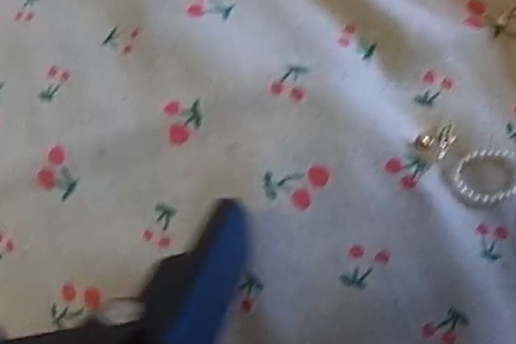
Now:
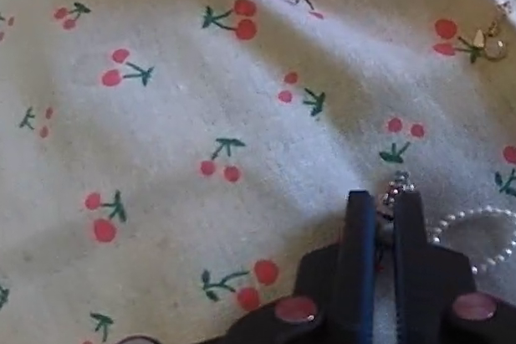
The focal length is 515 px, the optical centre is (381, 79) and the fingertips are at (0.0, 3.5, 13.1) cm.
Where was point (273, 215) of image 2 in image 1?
[328, 130]
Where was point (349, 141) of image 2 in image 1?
[391, 84]
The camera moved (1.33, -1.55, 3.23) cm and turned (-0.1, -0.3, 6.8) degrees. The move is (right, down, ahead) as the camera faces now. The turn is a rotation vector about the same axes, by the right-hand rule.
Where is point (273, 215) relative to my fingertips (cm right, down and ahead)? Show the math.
Same point in image 1: (328, 130)
Lens distortion: too large to triangulate
Estimated depth ≈ 12.1 cm
Right of the camera = (x - centre x) × depth / focal length = (273 - 381) × 12.1 / 515 = -2.5 cm
Down from the camera = (y - centre y) × depth / focal length = (215 - 79) × 12.1 / 515 = 3.2 cm
From the fingertips = (right, down, depth) - fingertips = (-2.5, 3.2, 12.1) - (0.0, 3.5, 13.1) = (-2.5, -0.3, -1.0) cm
Is that point where the fingertips would close? maybe
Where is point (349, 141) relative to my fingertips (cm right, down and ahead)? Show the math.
Same point in image 1: (391, 84)
Lens distortion: small
Corrected for the turn = (391, 84) rotated by (0.1, 0.3, -6.8) degrees = (394, 82)
Shift in y = 82 - 141 = -59 px
Pixels from centre = 82 - 79 = 3 px
Depth = (focal length × move down - pixels from centre × move ahead) / shift = (515 × (-1.55) - 3 × 3.23) / (-59) = (-798.25 - 9.69) / (-59) = -807.94 / (-59) = 13.7 cm
Right of the camera = (x - centre x) × depth / focal length = (349 - 381) × 13.7 / 515 = -0.9 cm
Down from the camera = (y - centre y) × depth / focal length = (141 - 79) × 13.7 / 515 = 1.6 cm
From the fingertips = (right, down, depth) - fingertips = (-0.9, 1.6, 13.7) - (0.0, 3.5, 13.1) = (-0.9, -1.9, 0.6) cm
Is that point where the fingertips would close? maybe
